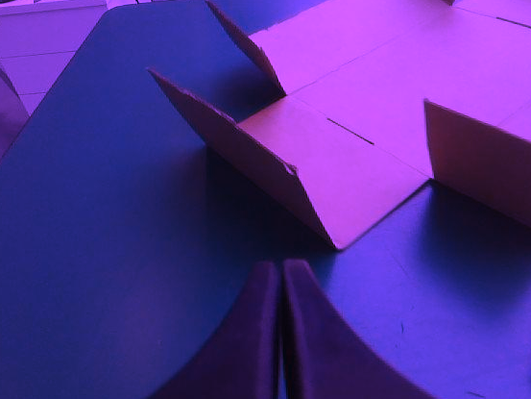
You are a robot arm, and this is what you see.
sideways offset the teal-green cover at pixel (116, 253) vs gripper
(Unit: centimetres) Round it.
12 cm left.

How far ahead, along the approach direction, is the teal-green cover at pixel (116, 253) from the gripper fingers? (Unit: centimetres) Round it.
Approx. 21 cm.

